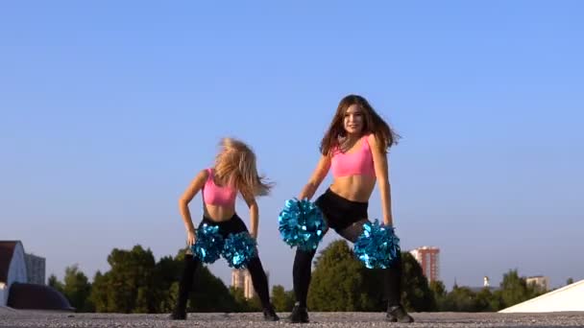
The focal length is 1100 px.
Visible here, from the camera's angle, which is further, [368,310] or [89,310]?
[89,310]

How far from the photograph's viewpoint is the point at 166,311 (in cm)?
5072

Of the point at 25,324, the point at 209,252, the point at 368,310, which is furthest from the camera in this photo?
the point at 368,310

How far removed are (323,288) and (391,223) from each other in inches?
1378

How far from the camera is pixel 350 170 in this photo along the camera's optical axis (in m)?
10.8

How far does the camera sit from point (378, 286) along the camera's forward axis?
46281mm

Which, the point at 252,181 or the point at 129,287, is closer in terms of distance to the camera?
the point at 252,181

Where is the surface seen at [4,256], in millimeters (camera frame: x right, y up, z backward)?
(-16332, -5262, -62562)

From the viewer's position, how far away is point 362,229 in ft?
34.7

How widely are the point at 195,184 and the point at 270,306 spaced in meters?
1.65

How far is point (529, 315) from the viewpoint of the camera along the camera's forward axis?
16344 mm

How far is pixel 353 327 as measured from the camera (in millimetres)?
9234

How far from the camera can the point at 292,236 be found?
10.8 meters

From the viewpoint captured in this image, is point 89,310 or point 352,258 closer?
point 352,258

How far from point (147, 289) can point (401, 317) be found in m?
40.4

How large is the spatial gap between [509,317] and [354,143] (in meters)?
5.03

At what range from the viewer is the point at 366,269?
4681 centimetres

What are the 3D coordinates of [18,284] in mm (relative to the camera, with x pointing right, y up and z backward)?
(-14941, -6591, -60250)

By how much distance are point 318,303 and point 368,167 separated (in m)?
35.2

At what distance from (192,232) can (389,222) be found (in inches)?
114

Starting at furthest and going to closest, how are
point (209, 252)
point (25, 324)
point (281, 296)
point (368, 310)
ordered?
point (281, 296) → point (368, 310) → point (209, 252) → point (25, 324)

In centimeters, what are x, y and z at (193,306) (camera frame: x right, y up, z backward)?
(-452, -655, -5059)

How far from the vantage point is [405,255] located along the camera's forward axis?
48.8 metres
